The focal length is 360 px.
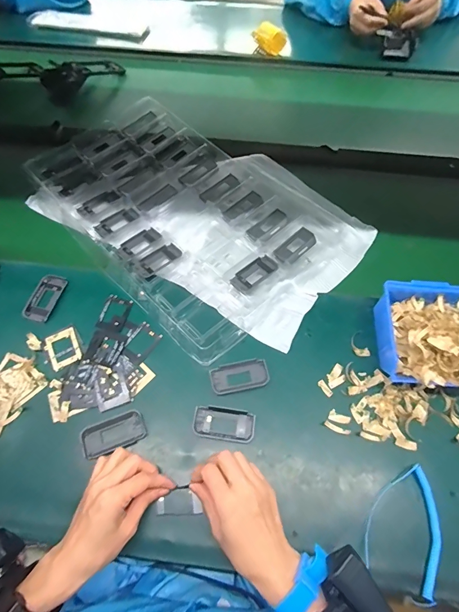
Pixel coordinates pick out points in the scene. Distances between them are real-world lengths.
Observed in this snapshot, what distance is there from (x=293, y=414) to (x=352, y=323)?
0.527ft

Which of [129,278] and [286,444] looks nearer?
[286,444]

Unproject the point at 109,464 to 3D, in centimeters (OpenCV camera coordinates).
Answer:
(-13.3, 17.6, 39.8)

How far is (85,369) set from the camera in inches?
18.99

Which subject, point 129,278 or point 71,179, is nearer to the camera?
point 129,278

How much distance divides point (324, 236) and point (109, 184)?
388 mm

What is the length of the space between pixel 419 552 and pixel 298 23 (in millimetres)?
1276

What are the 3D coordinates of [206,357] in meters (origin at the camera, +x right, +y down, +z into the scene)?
(-0.031, 0.069, 0.484)

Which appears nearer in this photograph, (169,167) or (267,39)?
(169,167)

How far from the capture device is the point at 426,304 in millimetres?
498

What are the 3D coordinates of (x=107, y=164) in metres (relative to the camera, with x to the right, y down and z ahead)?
(-0.227, -0.264, 0.669)

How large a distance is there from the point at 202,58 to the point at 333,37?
0.41 metres

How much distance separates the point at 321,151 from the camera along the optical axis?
717mm

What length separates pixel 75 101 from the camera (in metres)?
0.80

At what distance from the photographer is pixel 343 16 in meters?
0.96

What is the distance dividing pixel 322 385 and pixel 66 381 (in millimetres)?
339

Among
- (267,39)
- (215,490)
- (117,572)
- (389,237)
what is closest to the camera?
(215,490)

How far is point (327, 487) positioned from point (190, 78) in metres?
0.91

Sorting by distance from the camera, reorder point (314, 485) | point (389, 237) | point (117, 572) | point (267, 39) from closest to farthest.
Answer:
point (314, 485) → point (117, 572) → point (389, 237) → point (267, 39)

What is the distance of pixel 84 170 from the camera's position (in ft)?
2.15

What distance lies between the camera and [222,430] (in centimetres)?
44.7

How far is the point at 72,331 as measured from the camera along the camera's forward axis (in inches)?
20.14

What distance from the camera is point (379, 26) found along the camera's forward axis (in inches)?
33.80
